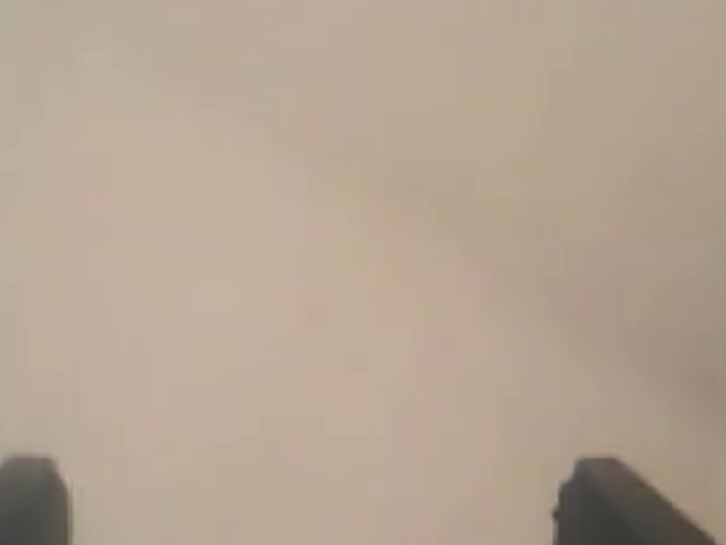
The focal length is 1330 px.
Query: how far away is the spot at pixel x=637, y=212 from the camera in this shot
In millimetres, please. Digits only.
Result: 320
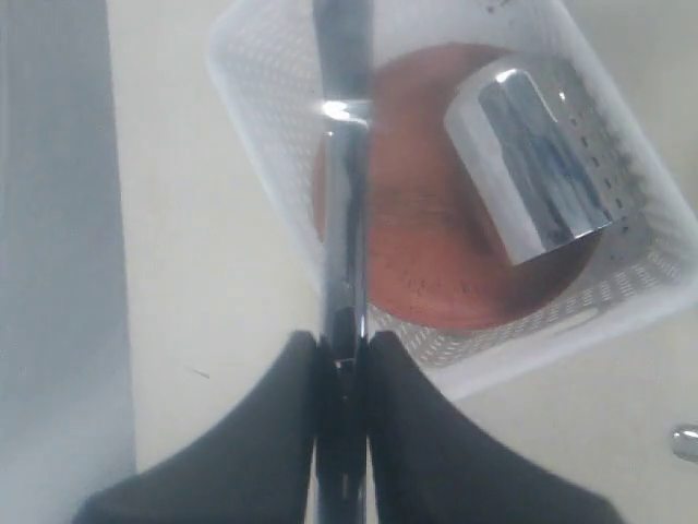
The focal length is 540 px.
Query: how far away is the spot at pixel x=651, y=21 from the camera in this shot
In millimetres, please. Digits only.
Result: 269
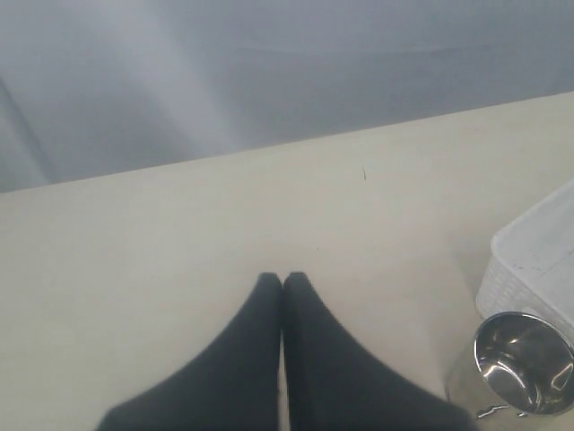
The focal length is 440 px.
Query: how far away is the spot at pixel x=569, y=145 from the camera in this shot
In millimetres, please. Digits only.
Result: 518
